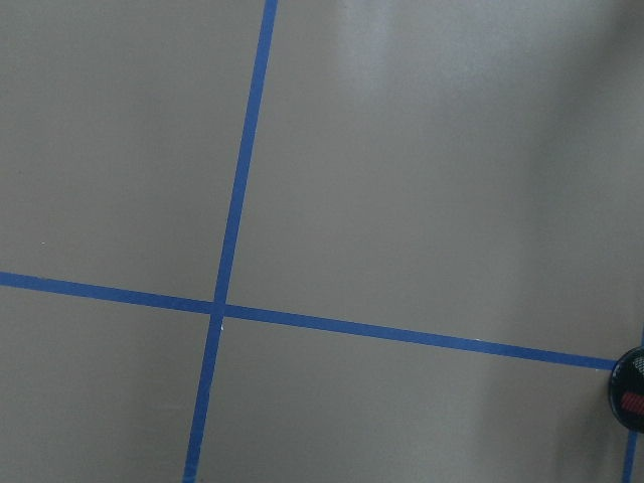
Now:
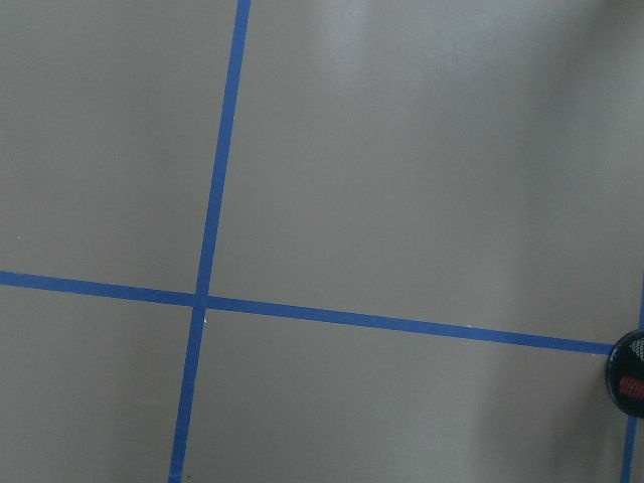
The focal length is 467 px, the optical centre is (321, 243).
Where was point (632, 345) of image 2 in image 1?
[635, 362]
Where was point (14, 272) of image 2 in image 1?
[38, 276]
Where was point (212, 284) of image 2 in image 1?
[230, 292]
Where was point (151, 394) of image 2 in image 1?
[168, 399]
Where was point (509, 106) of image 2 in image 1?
[522, 126]
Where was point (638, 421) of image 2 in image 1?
[638, 435]
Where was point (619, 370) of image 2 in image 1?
[621, 386]
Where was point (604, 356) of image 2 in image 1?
[607, 372]
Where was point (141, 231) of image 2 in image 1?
[162, 240]
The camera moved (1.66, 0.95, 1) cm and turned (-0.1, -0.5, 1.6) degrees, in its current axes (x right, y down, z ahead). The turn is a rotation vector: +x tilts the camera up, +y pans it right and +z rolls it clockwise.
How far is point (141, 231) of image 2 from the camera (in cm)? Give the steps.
Same point in image 1: (162, 240)
Lens distortion: small
Corrected for the turn = (162, 240) rotated by (0.1, 0.5, -1.6) degrees = (167, 244)
Shift in x = 167 − 141 = 26 px
Pixels from centre = 167 − 321 = -154 px
Depth = (focal length × move right − pixels from centre × move ahead) / shift = (467 × 1.66 − (-154) × 1) / 26 = (775.22 − (-154)) / 26 = 929.22 / 26 = 35.7 cm
